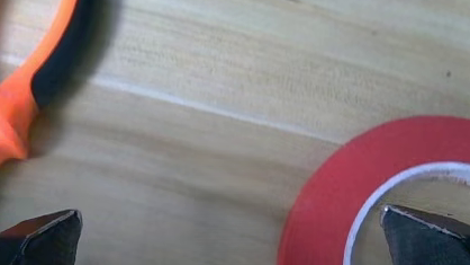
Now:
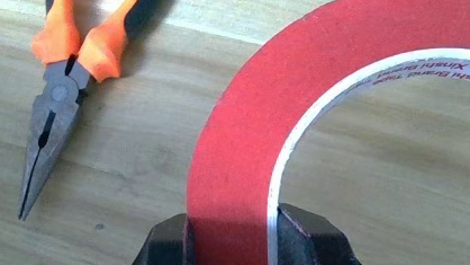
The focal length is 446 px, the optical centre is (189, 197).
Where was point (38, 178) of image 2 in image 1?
out of view
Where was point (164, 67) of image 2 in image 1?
[90, 143]
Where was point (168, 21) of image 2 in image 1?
[95, 81]
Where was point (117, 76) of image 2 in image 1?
[22, 157]
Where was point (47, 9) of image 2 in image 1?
out of view
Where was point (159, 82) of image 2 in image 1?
[82, 165]
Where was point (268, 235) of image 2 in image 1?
moved
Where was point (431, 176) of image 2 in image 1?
out of view
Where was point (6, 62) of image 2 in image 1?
out of view
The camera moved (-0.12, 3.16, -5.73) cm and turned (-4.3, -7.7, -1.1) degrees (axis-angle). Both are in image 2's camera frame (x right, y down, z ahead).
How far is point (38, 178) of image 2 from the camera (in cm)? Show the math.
In image 1: out of view, so can't triangulate
Depth by eye ≈ 19.7 cm
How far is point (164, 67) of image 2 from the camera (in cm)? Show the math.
In image 1: (90, 143)
Lens distortion: small
With the camera's turn undone = (90, 143) rotated by (4.3, 7.7, 1.1) degrees = (152, 109)
Disparity in y = 109 - 67 = 42 px
Pixels from centre = 109 - 197 = -88 px
Depth = (focal length * move down - pixels from centre * move ahead) / disparity = (446 * 3.16 - (-88) * (-5.73)) / 42 = (1409.36 - 504.24) / 42 = 905.12 / 42 = 21.6 cm
